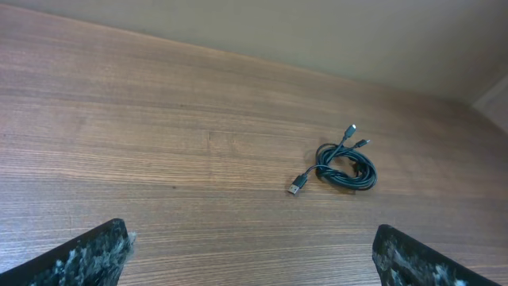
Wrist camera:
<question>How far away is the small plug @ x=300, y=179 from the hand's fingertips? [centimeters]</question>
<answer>27.3</answer>
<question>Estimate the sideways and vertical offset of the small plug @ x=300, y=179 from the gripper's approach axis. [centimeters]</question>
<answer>right by 6.4, down by 13.1</answer>
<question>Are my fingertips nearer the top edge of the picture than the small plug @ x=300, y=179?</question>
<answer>no</answer>
